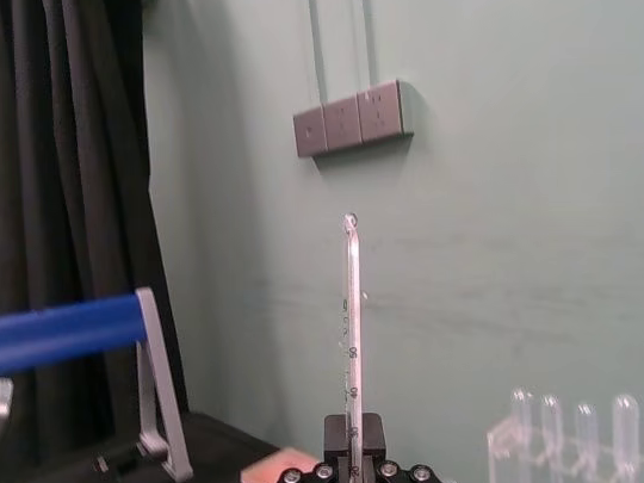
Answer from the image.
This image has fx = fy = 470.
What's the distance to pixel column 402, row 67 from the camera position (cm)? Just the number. 80.8
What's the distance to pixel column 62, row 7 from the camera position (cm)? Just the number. 105.4
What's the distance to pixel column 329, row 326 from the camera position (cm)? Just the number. 101.9
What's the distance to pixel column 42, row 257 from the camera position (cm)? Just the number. 108.0
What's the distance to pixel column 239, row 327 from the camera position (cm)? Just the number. 127.5
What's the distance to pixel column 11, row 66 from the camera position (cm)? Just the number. 113.8
